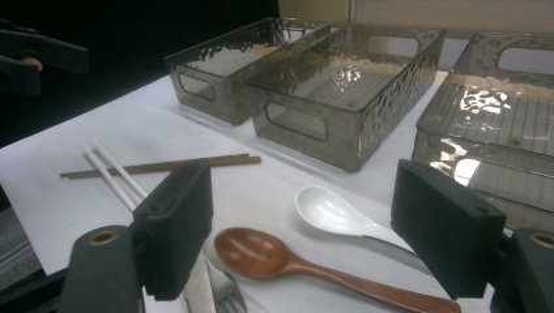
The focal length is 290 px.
In this image, the depth of the spot at pixel (518, 35) is roughly 35.9 centimetres.
Along the camera's viewing axis, the spot at pixel (550, 202) is 19.8 centimetres out.
Of the spot at pixel (320, 191) and the spot at pixel (485, 35), the lower depth value goes to the spot at pixel (320, 191).
